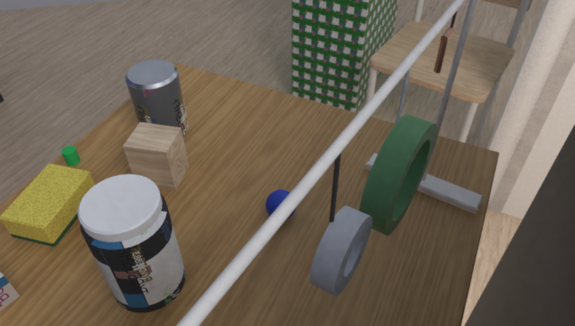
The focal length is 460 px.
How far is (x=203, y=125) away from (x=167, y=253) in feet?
1.029

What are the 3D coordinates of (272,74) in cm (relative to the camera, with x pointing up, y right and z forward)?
(47.6, -8.2, 246.9)

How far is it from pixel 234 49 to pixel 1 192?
4.609 feet

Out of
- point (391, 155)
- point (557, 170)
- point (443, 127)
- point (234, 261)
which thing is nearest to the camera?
point (234, 261)

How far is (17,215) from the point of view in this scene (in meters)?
0.558

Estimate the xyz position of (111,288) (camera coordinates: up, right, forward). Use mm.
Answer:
(-132, -185, 483)

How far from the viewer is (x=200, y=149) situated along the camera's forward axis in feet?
2.300

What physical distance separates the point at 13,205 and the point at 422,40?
0.516 metres

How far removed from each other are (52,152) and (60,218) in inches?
64.92

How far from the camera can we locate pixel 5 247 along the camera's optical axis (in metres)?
0.571

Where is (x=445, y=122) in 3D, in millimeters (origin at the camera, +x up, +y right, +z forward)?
(190, 747, 2164)

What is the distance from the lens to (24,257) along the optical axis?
0.561 m

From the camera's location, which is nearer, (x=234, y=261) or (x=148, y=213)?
(x=234, y=261)

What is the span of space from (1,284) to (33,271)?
5.1cm

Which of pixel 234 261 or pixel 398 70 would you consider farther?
pixel 398 70

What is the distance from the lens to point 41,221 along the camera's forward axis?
0.551m

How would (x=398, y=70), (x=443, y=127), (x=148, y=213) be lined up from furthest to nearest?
(x=443, y=127), (x=148, y=213), (x=398, y=70)

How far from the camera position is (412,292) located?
0.523 m

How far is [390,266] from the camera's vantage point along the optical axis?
548mm

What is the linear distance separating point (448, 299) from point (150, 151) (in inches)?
15.85

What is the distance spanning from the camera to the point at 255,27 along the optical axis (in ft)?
9.344

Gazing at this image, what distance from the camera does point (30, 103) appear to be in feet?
7.519
